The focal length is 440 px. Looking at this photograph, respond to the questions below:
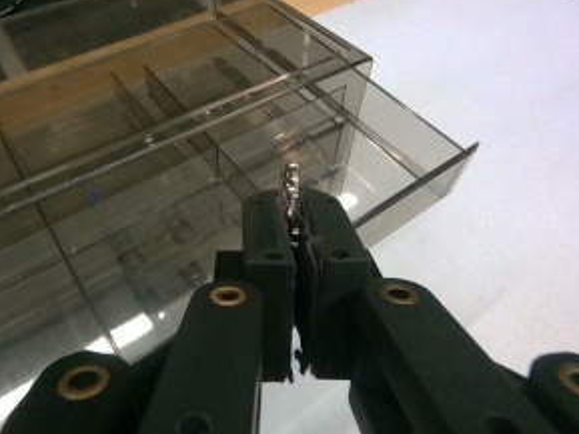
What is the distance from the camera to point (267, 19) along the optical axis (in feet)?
0.752

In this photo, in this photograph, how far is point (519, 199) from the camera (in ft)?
0.965

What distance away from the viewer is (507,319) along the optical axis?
0.241 meters

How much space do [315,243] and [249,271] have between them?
1.4cm

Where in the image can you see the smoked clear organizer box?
[71, 163]

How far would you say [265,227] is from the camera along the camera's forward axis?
9.2 cm

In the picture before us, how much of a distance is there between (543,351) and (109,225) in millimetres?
219

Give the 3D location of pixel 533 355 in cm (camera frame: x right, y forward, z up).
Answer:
(12.1, 23.0, -6.9)

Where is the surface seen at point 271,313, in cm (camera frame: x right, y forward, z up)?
(-0.3, 7.9, -1.7)

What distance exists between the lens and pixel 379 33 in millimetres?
409

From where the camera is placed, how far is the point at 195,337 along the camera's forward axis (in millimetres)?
63

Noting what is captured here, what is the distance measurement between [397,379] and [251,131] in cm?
14.2

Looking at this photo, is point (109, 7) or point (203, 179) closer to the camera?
point (203, 179)

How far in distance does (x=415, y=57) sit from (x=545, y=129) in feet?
0.392

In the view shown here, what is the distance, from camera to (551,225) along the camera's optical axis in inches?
11.13

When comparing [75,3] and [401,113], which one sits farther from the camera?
[75,3]

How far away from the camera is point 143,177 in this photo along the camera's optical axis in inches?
6.41

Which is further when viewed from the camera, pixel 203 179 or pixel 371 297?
pixel 203 179
